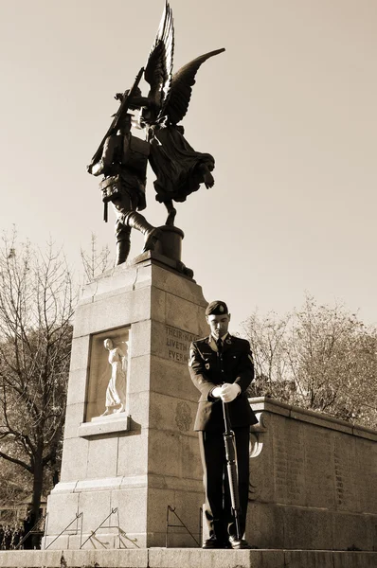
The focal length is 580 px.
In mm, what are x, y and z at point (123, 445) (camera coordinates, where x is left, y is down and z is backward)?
(934, 2325, -8383)

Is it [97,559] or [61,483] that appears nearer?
[97,559]

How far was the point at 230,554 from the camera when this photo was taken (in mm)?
4902

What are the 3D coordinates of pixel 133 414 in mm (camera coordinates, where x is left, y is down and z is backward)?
(807, 1898, -8484)

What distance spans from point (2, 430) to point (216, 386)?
63.9 ft

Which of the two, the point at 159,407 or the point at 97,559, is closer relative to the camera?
the point at 97,559

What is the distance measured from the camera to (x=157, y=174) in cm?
1100

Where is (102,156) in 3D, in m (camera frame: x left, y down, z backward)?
(1.54, -2.29, -10.45)

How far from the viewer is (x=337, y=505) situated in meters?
9.39

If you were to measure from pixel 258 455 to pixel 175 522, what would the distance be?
59.0 inches

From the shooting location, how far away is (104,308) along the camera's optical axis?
9.65 metres

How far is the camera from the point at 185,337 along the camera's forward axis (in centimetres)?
942

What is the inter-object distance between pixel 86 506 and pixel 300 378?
1992 cm

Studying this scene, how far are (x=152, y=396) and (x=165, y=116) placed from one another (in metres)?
5.66

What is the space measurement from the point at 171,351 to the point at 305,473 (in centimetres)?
273

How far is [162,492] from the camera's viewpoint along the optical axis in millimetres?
7988

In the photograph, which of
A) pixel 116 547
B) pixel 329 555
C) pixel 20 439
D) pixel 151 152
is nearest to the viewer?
pixel 329 555

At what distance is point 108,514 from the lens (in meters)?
8.05

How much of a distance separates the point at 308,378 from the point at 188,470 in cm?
1874

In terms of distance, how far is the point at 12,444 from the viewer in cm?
2462

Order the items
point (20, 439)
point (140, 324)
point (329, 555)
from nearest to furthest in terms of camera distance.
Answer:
point (329, 555) < point (140, 324) < point (20, 439)

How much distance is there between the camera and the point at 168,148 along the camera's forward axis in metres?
11.1

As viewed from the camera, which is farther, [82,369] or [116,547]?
[82,369]
